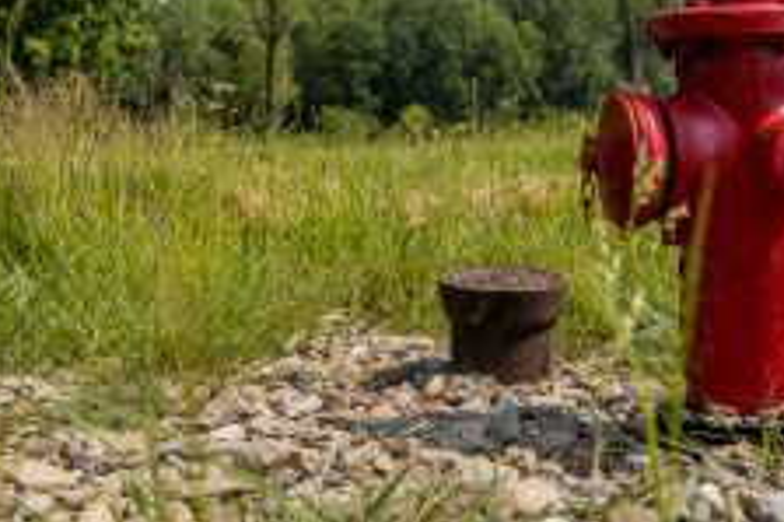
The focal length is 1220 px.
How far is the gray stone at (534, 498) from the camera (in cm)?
238.2
